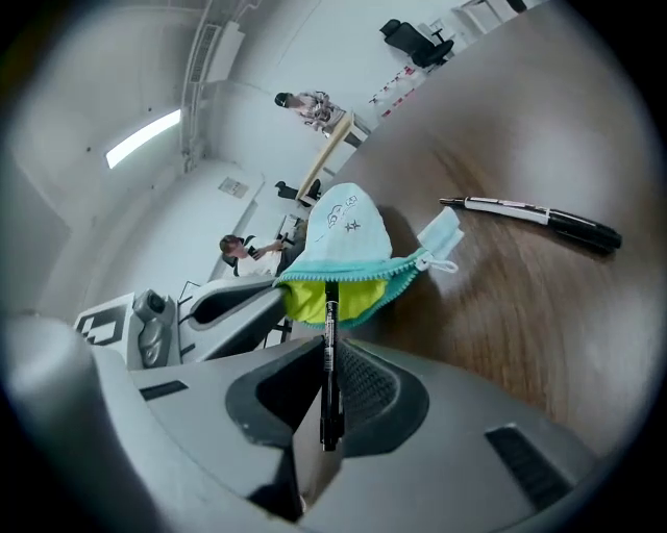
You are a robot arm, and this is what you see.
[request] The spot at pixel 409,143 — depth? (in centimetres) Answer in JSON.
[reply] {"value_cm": 22.3}
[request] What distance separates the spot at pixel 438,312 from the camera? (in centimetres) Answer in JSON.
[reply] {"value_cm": 11.3}
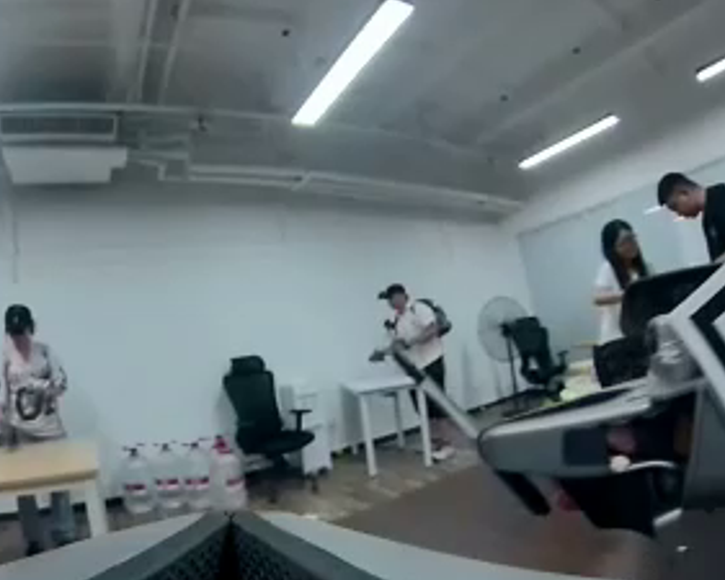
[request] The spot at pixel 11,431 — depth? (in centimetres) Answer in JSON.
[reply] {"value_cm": 157.9}
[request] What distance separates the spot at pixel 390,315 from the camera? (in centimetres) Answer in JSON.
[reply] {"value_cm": 471.4}
